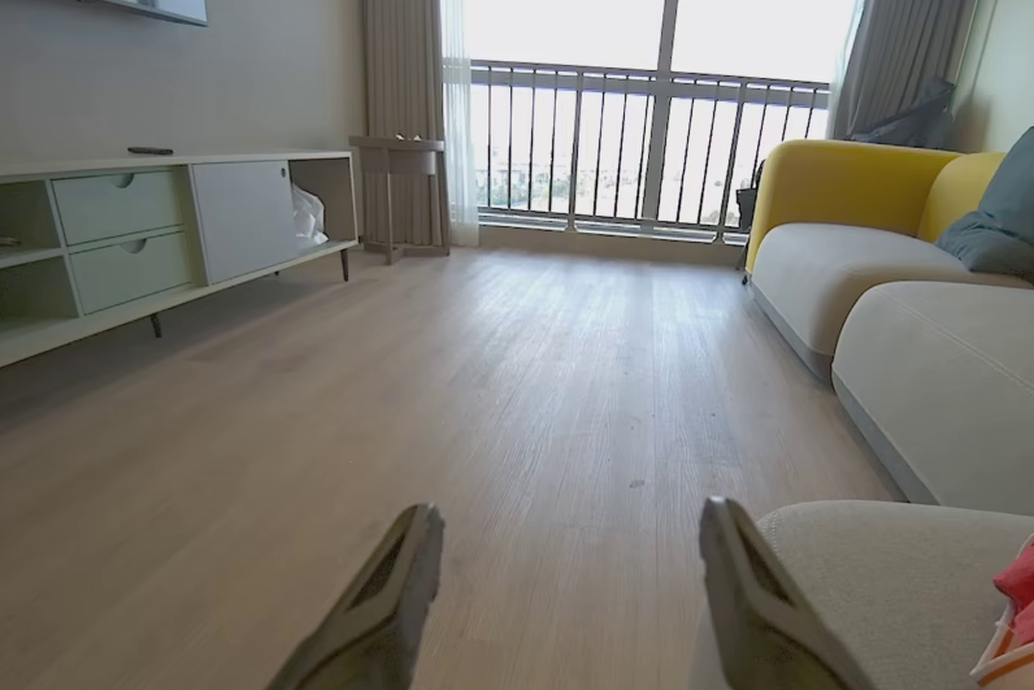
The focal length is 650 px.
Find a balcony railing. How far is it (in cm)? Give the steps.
Pixel: (615, 148)
Endpoints: (640, 230), (651, 71)
Apparent size = √((651 - 640)² + (230 - 71)²) = 159 px
Actual size ≈ 82.9 cm
Depth = focal length · actual size / apparent size = 650 · 82.9 / 159 = 338.9 cm
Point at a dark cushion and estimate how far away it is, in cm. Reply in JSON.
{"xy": [1008, 239], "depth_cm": 162.1}
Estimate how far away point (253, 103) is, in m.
2.397
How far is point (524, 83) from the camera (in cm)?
349.7
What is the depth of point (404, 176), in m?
3.149
